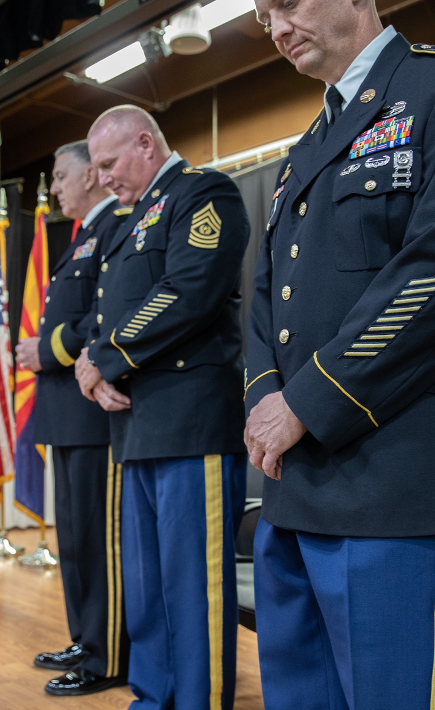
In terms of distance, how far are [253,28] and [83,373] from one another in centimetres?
412

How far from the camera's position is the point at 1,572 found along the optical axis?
384 cm

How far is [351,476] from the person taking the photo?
3.06 ft

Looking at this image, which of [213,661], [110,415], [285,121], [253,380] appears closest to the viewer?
[253,380]

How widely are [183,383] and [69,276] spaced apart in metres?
0.87

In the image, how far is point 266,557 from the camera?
1071 mm

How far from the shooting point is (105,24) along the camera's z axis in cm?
388

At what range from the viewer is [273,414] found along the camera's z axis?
998mm

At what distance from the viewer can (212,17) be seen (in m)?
4.83

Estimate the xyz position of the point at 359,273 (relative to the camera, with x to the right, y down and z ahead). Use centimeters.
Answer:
(18, -10, 97)

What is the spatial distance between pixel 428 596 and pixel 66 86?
20.5 ft

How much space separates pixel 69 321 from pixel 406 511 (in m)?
1.61

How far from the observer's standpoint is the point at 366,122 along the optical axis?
101cm

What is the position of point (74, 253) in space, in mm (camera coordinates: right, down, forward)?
(-452, -321, 2381)

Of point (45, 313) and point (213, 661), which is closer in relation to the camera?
point (213, 661)

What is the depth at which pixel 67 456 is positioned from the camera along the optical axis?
7.49ft

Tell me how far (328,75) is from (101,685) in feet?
5.85

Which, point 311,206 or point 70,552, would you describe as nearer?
point 311,206

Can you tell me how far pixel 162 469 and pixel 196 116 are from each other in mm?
5333

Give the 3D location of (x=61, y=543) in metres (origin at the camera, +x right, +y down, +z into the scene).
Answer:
(-0.48, 0.58, 2.28)

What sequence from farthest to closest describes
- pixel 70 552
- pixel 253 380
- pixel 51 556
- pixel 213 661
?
pixel 51 556, pixel 70 552, pixel 213 661, pixel 253 380

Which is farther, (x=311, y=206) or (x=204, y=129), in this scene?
(x=204, y=129)

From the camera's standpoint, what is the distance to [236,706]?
2077 mm
